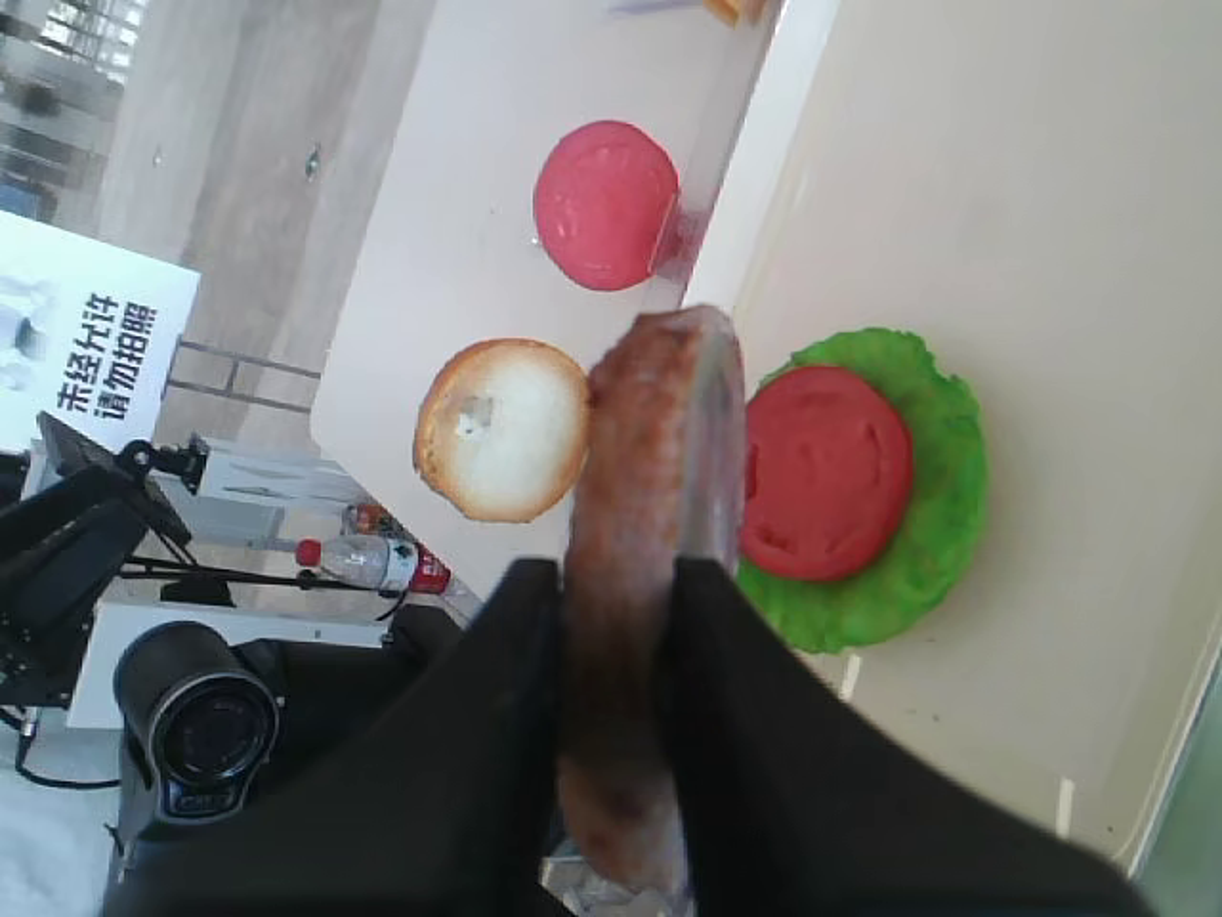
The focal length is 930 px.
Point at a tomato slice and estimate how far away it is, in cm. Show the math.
Pixel: (829, 447)
Opposite edges: (823, 578), (833, 367)
Apparent span = √((833 − 823)² + (578 − 367)²) = 211 px
Physical span ≈ 7.8 cm
Depth = focal length × physical span ÷ apparent span = 930 × 7.8 ÷ 211 = 34.4 cm
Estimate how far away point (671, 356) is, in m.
0.12
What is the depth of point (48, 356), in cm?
265.0
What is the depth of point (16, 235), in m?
2.51
